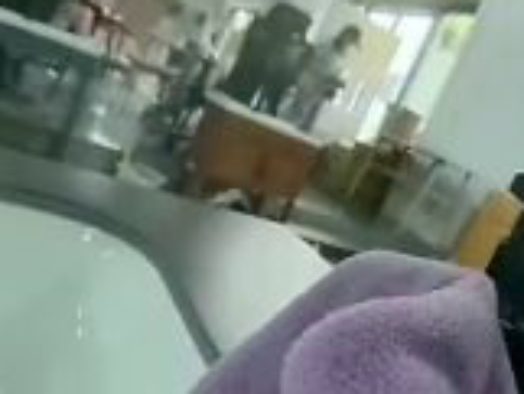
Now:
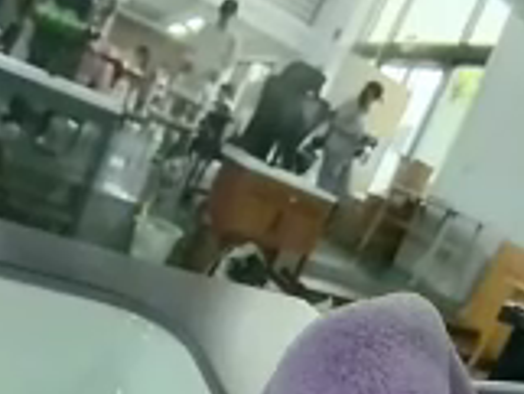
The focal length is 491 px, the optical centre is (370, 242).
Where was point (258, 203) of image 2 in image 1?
[243, 149]
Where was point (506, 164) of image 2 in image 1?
[495, 113]
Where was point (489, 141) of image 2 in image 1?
[479, 90]
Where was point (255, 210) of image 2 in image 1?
[240, 155]
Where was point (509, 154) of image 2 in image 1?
[499, 104]
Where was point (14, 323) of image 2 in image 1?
out of view
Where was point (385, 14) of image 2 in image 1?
out of view
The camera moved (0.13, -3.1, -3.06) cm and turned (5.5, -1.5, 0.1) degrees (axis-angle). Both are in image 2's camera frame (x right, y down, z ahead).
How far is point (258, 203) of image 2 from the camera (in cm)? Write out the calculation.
Same point in image 1: (243, 149)
Lens distortion: small
With the camera's turn undone = (243, 149) rotated by (-5.5, 1.5, -0.1) degrees = (258, 198)
Parallax in y = 198 - 203 = -5 px, too small to triangulate
Depth: about 248.0 cm
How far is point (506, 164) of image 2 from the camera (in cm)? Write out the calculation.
Same point in image 1: (495, 113)
Lens distortion: small
With the camera's turn undone = (495, 113) rotated by (-5.5, 1.5, -0.1) degrees = (506, 161)
Parallax in y = 161 - 164 = -3 px, too small to triangulate
Depth: about 438.7 cm
